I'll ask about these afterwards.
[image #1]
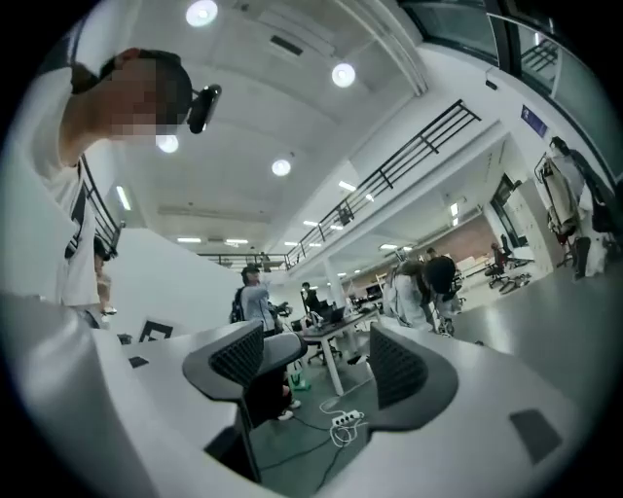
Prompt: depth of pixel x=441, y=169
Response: about 206 cm

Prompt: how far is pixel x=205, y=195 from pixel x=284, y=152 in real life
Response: about 331 cm

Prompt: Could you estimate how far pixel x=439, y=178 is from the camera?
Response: about 212 cm

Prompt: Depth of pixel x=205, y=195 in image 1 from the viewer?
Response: about 455 cm

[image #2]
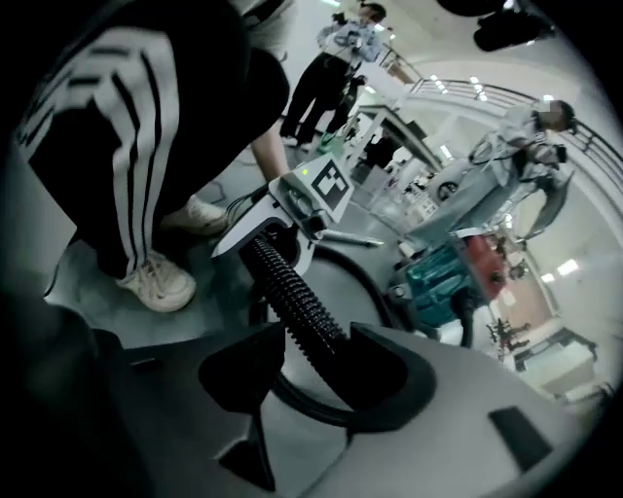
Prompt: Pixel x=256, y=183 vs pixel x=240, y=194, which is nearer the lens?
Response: pixel x=240, y=194

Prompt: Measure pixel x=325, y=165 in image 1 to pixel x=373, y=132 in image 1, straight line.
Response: about 183 cm

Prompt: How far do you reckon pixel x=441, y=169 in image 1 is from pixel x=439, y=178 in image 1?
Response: about 19 cm

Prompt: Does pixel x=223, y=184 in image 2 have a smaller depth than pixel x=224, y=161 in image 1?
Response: yes

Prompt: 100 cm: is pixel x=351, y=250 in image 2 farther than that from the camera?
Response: no

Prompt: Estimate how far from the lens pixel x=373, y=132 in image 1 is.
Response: about 333 cm

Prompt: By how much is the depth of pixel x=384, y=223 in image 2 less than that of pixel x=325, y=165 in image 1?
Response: 343 cm

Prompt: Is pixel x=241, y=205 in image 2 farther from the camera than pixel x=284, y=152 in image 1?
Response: no

